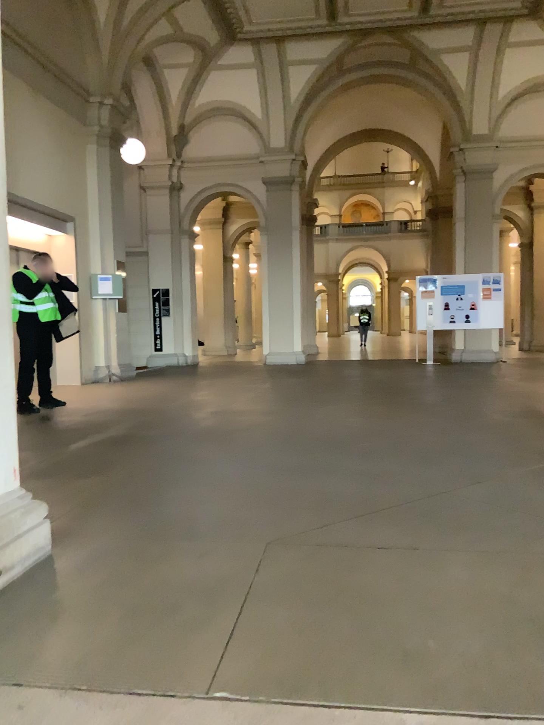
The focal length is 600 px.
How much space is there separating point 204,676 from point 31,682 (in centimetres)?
43

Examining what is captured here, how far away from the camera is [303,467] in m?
3.65

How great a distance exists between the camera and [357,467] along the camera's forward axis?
3.64m

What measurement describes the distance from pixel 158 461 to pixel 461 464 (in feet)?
6.16

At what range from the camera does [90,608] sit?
1861 mm

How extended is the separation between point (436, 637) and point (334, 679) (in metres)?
0.36

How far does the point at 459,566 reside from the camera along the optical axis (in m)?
2.14

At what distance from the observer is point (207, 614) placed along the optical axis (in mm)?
1813

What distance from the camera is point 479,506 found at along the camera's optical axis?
9.25 feet

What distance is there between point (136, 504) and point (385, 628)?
156 cm

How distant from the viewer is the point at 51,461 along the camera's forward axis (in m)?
3.79

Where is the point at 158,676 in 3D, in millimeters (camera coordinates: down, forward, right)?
(804, 1502, -280)

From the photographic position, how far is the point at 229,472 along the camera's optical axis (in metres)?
3.53

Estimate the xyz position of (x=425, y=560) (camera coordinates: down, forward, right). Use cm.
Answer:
(75, 220, 56)

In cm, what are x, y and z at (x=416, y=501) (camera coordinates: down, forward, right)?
(72, 294, 71)

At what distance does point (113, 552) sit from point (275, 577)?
0.66 m

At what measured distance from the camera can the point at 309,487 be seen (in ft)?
10.6
